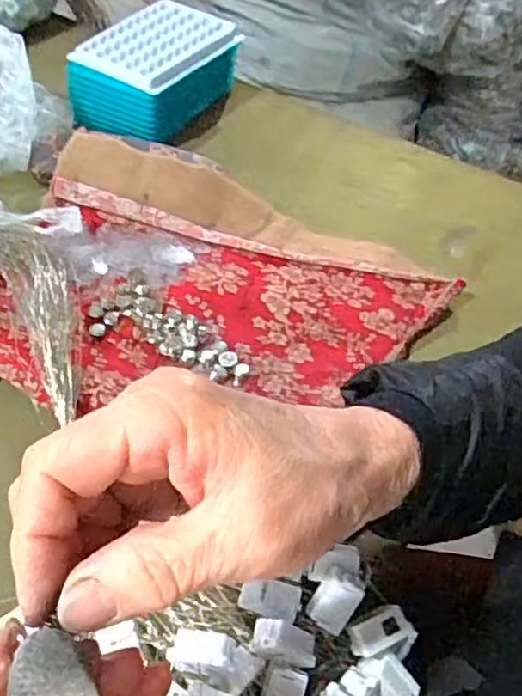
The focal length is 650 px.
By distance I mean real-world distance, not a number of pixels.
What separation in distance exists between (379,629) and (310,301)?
21.1 cm

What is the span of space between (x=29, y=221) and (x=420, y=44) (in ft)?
4.14

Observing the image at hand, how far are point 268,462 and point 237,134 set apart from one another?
1.520ft

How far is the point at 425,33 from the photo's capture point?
4.786 ft

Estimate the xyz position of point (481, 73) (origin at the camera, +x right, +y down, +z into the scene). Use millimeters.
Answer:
(464, -586, 1527)

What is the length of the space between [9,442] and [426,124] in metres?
1.50

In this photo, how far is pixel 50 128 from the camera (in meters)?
0.52

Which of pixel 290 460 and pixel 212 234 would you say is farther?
pixel 212 234

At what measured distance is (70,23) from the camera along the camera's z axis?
2.398 feet

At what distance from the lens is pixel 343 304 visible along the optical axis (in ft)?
1.42

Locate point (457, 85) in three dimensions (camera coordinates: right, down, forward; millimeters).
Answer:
(422, -572, 1550)

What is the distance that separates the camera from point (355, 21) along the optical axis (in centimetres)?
147.5

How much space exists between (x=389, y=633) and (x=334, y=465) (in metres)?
0.14

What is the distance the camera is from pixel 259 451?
183 millimetres

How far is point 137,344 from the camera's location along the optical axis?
15.95 inches

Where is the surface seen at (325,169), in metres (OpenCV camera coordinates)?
(0.050, -0.145, 0.560)

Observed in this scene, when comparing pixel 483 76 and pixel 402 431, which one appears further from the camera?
pixel 483 76

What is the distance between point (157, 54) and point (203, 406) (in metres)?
0.46

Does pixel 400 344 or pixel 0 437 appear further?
pixel 400 344

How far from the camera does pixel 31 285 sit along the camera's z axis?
388mm

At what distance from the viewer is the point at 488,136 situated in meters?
1.65

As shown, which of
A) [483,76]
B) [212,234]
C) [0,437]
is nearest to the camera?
[0,437]

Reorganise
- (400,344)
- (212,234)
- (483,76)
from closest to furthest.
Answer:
(400,344) → (212,234) → (483,76)
